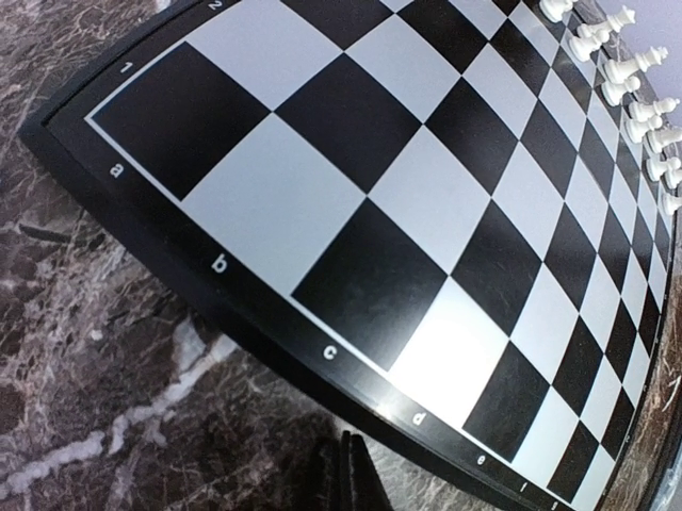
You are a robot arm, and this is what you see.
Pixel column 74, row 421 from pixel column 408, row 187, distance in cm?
Measured point to point, pixel column 74, row 421 and pixel column 408, row 187 are 10.9 centimetres apart.
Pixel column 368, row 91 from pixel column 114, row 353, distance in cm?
Measured point to point, pixel column 368, row 91 and pixel column 114, row 353 are 9.8 centimetres apart.
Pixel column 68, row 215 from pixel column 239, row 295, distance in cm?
Measured point to point, pixel column 68, row 215 and pixel column 239, row 295 are 5.2 centimetres apart.
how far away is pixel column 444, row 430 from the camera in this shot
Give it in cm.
The depth of pixel column 444, row 430 is 9.1 centimetres.
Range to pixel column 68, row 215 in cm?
From the lens, pixel column 68, row 215 is about 7.8 centimetres away.
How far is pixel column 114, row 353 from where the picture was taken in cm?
From the lens, pixel column 114, row 353 is about 7.9 centimetres away.
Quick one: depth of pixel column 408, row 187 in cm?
Pixel column 408, row 187 lies at roughly 9.6 centimetres from the camera.
